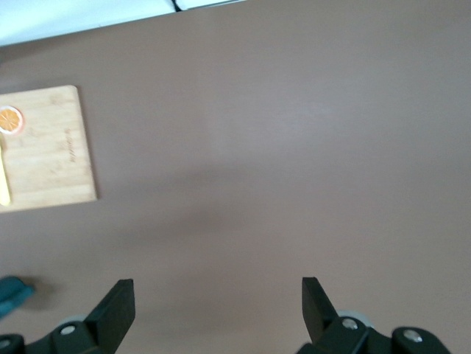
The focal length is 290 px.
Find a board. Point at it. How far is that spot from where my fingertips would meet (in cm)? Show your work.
Where the fingertips would meet: at (218, 282), depth ≈ 16.4 cm
Board: at (46, 158), depth ≈ 58.9 cm
Forward = object depth - fingertip depth = 58.9 - 16.4 = 42.5 cm
Right of the fingertips ≈ -38.7 cm
Down from the fingertips ≈ -10.1 cm
Total distance = sqrt(forward^2 + right^2 + down^2) = sqrt(42.5^2 + (-38.7)^2 + (-10.1)^2) = 58.4 cm
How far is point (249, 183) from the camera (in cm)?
59.3
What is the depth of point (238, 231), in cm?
60.6
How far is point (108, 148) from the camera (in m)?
0.60
